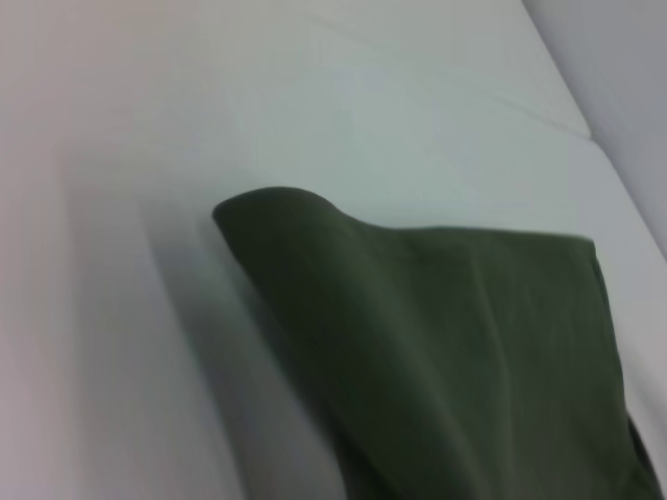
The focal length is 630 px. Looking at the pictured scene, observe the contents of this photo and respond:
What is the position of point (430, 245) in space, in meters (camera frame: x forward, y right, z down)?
(0.346, 0.057, -0.005)

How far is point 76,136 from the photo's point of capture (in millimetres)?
230

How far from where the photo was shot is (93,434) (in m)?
0.182

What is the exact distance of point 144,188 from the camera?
0.240 meters

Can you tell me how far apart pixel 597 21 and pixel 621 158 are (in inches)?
6.67

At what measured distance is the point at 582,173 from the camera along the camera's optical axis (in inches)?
25.72

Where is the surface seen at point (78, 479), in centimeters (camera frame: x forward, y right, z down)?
(17.3, -6.7, 6.1)

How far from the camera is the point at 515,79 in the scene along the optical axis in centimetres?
64.9

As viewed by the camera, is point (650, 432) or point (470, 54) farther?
point (470, 54)

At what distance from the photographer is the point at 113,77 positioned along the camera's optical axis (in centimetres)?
25.7

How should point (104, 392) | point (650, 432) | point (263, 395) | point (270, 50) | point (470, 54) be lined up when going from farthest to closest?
point (470, 54)
point (650, 432)
point (270, 50)
point (263, 395)
point (104, 392)

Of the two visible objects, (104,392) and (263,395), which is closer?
(104,392)

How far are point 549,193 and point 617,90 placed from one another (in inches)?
11.01

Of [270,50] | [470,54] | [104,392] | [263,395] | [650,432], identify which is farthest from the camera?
[470,54]

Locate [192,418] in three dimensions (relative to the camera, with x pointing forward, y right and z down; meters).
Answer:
(0.206, -0.043, 0.053)

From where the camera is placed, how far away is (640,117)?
73.6 centimetres

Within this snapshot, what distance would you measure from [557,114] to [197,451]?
61.2 cm

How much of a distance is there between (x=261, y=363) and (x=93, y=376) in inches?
2.57

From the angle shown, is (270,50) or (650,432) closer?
(270,50)

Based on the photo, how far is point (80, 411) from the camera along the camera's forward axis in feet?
0.598

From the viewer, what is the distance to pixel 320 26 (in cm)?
40.4

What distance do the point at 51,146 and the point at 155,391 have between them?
0.303ft
